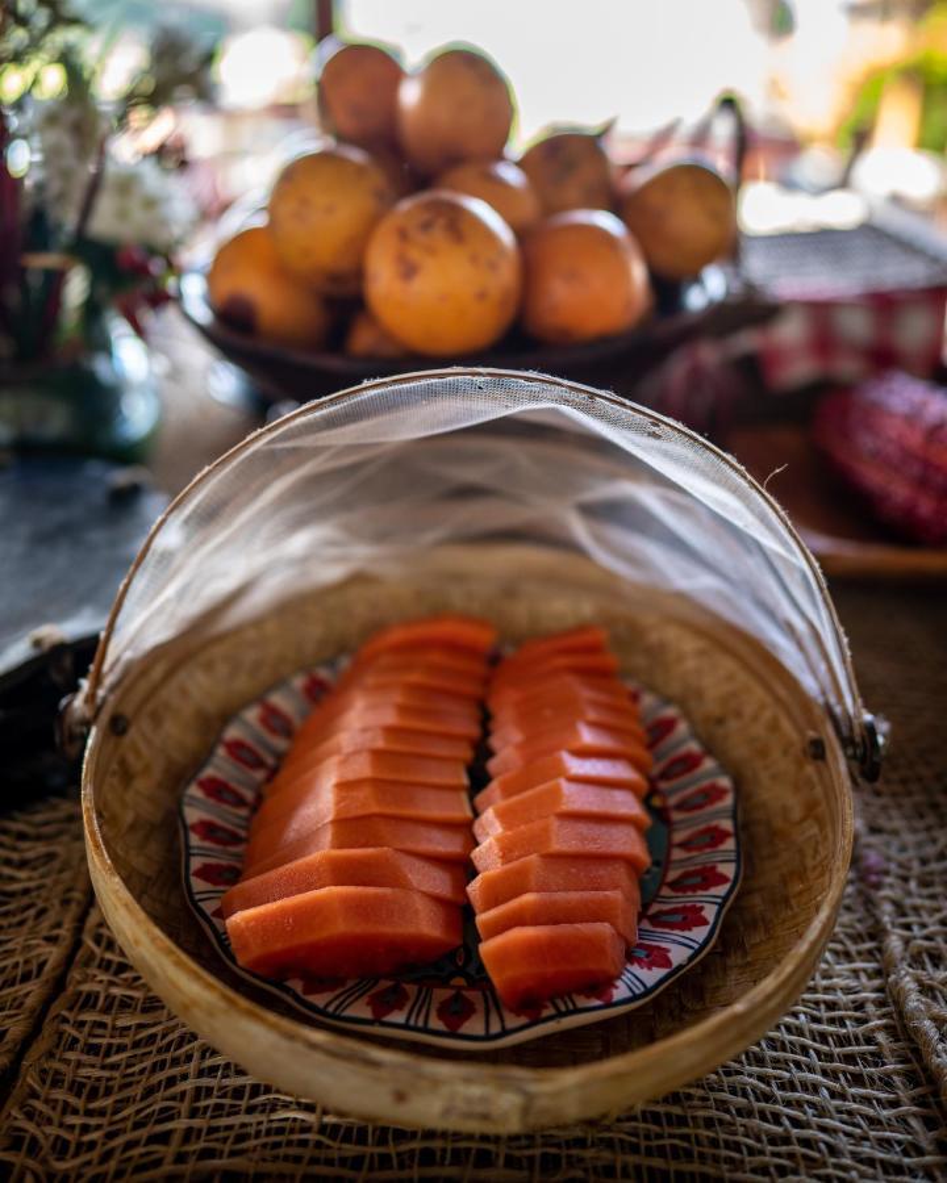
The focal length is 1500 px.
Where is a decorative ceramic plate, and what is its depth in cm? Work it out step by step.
Position in the image: (461, 974)
Edge pixels: (184, 864), (729, 903)
Apparent span = √((729 - 184)² + (903 - 864)²) = 546 px
Physical span ≈ 22.6 cm
Distance = focal length × physical span / apparent span = 1500 × 22.6 / 546 = 62.1 cm
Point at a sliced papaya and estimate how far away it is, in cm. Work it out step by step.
Position in the image: (350, 876)
Edge pixels: (221, 899), (466, 870)
Apparent span = √((466 - 221)² + (899 - 870)²) = 247 px
Physical span ≈ 9.5 cm
Distance = focal length × physical span / apparent span = 1500 × 9.5 / 247 = 57.7 cm
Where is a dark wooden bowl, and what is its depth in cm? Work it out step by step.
Position in the image: (510, 352)
Edge pixels: (226, 358), (768, 316)
Apparent span = √((768 - 226)² + (358 - 316)²) = 544 px
Physical span ≈ 28.8 cm
Distance = focal length × physical span / apparent span = 1500 × 28.8 / 544 = 79.4 cm
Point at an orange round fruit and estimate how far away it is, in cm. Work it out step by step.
Position in the image: (443, 274)
Edge pixels: (424, 192), (463, 352)
Apparent span = √((463 - 424)² + (352 - 192)²) = 165 px
Physical span ≈ 8.2 cm
Distance = focal length × physical span / apparent span = 1500 × 8.2 / 165 = 74.5 cm
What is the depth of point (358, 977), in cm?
57.7
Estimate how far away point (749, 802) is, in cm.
66.5
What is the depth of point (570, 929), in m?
0.555
